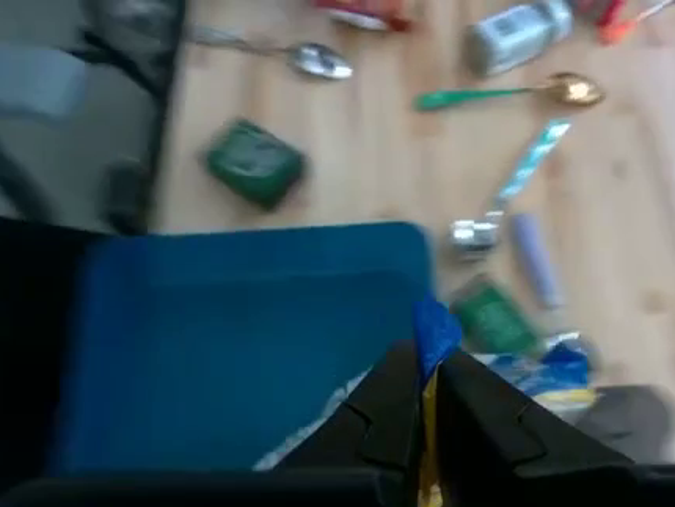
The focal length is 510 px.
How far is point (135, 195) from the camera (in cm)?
44.7
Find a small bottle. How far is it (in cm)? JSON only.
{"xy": [509, 38], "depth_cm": 51.4}
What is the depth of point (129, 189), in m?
0.450
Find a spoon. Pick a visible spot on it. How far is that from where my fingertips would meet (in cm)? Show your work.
Where the fingertips would meet: pixel (433, 366), depth ~ 10.9 cm
Spoon: pixel (314, 60), depth ~ 53.7 cm
Forward = object depth - fingertip depth = 53.7 - 10.9 = 42.8 cm
Right of the fingertips ~ -8.4 cm
Down from the fingertips ~ -24.9 cm
Distance = sqrt(forward**2 + right**2 + down**2) = sqrt(42.8**2 + (-8.4)**2 + (-24.9)**2) = 50.2 cm
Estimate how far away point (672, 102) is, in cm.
54.4
